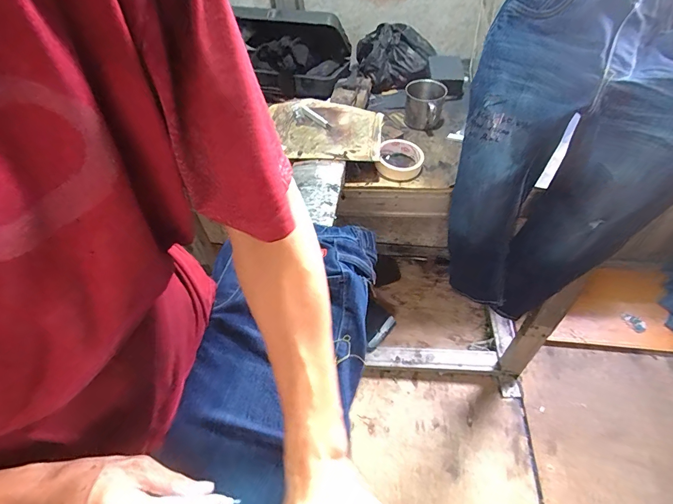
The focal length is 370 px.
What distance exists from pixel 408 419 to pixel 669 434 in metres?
0.814

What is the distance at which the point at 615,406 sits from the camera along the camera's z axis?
3.949ft

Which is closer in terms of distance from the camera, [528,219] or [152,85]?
[152,85]

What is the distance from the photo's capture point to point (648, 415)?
3.928 ft

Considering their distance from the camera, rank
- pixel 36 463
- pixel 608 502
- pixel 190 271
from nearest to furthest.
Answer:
pixel 36 463, pixel 190 271, pixel 608 502

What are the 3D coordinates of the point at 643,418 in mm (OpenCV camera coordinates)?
(977, 531, 1188)

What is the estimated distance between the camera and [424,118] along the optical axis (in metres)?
0.787

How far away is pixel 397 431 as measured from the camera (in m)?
1.207

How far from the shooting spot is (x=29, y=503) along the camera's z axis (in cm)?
27.7

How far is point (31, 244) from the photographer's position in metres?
0.211

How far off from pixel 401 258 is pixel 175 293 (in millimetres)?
1245

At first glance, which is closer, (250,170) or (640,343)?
(250,170)

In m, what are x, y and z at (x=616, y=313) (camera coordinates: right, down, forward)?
(1.045, 0.229, 1.394)

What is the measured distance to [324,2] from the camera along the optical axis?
1.011 metres

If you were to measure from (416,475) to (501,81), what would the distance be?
1096mm

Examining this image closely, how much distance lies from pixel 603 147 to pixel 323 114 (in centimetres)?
47.9

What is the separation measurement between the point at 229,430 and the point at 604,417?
128.7 centimetres

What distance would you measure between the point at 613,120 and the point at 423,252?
1.033m

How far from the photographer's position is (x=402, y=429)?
1.210m

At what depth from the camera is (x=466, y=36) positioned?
1026mm

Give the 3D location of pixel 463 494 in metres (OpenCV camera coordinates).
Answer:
(0.372, 0.710, 1.094)

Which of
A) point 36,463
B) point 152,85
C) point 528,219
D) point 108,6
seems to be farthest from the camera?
point 528,219

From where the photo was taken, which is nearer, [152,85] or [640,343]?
[152,85]
